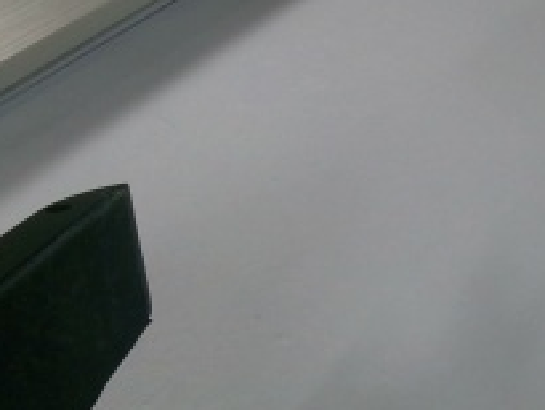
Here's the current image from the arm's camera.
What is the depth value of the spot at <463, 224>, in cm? About 16.9 centimetres from the camera.
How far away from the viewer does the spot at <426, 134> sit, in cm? It's roughly 19.5 centimetres from the lens.
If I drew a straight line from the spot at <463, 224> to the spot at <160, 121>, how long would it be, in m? About 0.113 metres, straight-line.
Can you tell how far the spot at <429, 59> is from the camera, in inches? Somewhere near 8.6 inches.
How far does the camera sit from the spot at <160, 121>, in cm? Estimated at 21.6 centimetres.
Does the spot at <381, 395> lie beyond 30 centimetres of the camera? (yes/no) no
